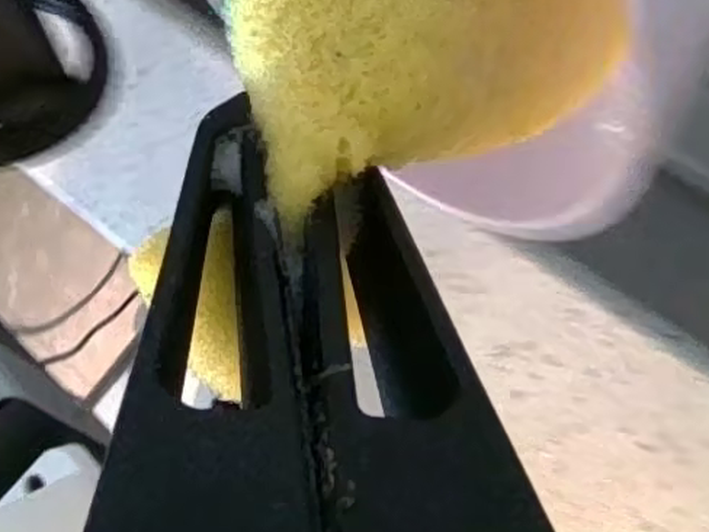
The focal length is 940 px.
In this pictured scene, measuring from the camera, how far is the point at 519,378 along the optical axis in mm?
347

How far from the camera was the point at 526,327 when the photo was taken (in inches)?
13.46

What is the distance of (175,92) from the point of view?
14.74 inches

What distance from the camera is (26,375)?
1.543ft

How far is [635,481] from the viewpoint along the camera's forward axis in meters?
0.342

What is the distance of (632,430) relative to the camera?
13.30 inches

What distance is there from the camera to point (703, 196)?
1.680 feet

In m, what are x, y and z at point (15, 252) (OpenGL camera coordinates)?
(-0.580, 0.021, -1.538)

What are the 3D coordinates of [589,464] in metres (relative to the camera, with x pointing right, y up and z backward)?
(0.077, -0.066, -0.346)

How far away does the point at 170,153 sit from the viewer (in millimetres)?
380

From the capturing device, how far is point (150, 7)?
37.2cm

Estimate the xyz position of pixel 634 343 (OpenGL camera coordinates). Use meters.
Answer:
(0.089, -0.024, -0.331)
